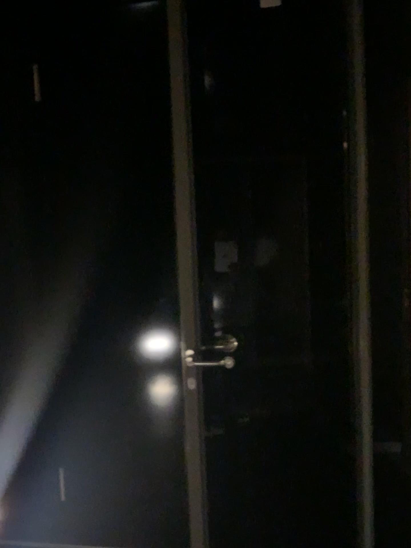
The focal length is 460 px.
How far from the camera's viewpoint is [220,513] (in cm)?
207

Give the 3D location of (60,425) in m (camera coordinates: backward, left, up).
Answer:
(-2.18, 0.68, -0.75)

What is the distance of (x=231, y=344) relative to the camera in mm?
1948

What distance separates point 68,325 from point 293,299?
3.38ft

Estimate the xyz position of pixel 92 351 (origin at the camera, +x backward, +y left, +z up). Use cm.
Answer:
(-212, 52, -38)

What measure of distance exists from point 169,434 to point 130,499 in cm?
37

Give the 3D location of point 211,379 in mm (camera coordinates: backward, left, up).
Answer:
(-2029, -32, -488)

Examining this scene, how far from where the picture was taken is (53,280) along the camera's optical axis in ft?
7.00

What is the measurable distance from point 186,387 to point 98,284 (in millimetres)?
625

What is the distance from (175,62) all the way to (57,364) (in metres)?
1.42

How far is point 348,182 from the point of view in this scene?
177cm

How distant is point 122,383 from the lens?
6.93 ft

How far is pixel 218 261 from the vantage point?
1910mm

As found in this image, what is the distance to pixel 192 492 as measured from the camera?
2018mm

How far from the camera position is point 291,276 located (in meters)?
1.96

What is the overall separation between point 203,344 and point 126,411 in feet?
1.71

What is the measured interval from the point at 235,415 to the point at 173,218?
903 millimetres

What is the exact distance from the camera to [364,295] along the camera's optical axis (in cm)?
188
